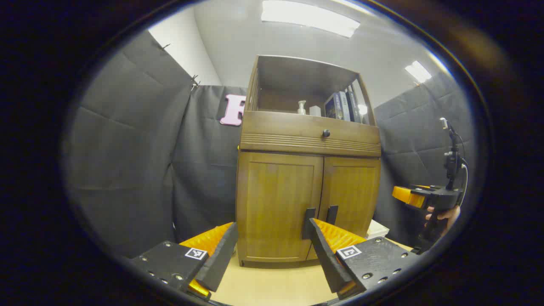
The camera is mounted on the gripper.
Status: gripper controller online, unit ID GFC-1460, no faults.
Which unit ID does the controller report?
The controller reports unit ID GFC-1460.
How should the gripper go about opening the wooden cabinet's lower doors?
Grip one of the dark door handles firmly and pull slowly, letting the door swing on its hinge.
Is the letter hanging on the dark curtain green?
No, the letter on the curtain is pink.
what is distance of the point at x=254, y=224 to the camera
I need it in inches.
Maybe 14.1in.
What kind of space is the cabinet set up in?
It's in an indoor area enclosed by dark curtains, with ceiling lights overhead and a light-coloured floor.
